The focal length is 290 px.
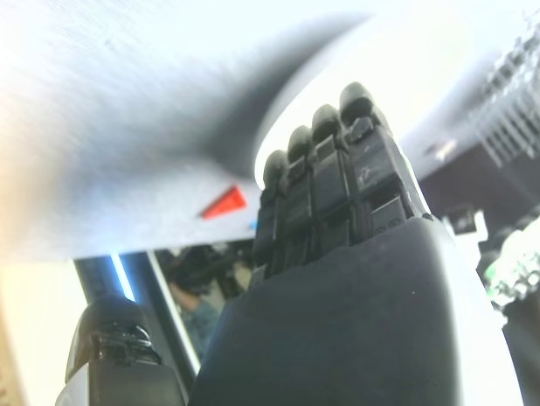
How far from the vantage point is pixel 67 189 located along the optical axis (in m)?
0.183

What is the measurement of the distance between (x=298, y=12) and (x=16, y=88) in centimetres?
12.9

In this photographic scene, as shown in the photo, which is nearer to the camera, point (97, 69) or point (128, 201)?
point (97, 69)

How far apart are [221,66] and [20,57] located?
0.270ft

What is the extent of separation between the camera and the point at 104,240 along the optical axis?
10.24 inches

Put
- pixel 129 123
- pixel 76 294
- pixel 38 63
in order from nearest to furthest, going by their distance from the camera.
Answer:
pixel 38 63 → pixel 129 123 → pixel 76 294

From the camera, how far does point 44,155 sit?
0.505ft

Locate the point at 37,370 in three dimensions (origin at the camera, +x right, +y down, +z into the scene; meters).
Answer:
(-0.355, 0.256, 0.443)

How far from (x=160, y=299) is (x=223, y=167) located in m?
0.453

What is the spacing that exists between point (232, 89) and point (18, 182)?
12.6cm

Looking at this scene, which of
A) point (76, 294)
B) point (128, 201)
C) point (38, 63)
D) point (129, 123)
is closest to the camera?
point (38, 63)

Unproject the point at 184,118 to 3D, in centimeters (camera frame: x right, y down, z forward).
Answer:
(-5.0, -5.0, 17.8)

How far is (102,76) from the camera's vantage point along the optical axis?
13.2cm

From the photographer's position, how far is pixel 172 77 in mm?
150

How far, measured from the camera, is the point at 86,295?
1.642 feet

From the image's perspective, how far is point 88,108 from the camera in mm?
143

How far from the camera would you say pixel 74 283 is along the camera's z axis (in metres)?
0.505

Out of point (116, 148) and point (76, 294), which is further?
point (76, 294)

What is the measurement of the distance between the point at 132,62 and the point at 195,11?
0.035 metres

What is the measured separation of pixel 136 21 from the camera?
120 millimetres

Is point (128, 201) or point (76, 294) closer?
point (128, 201)

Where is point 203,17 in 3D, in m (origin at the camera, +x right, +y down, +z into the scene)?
(-0.029, -0.080, 0.131)

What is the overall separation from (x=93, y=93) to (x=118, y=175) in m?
0.068
